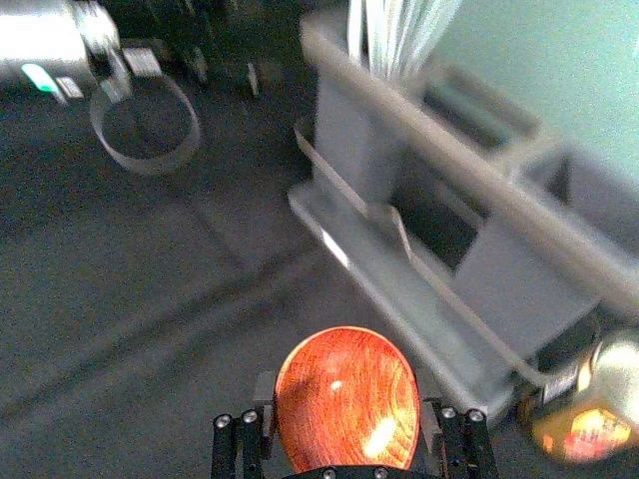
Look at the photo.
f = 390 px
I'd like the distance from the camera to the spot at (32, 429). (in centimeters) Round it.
25 centimeters.
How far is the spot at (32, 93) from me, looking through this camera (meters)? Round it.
0.40 meters.
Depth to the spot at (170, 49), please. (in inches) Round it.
12 inches.
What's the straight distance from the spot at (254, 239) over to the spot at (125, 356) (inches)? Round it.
5 inches.
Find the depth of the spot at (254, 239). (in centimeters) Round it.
32 centimeters.
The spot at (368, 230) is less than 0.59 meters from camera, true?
Yes.
